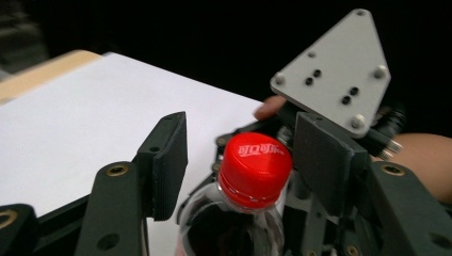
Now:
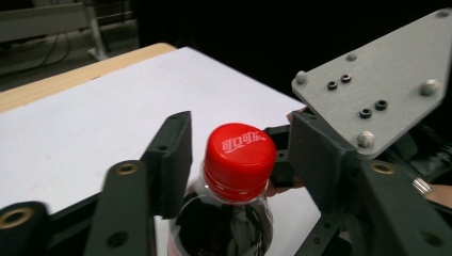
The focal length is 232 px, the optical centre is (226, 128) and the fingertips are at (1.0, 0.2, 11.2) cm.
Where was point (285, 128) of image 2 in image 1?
[254, 126]
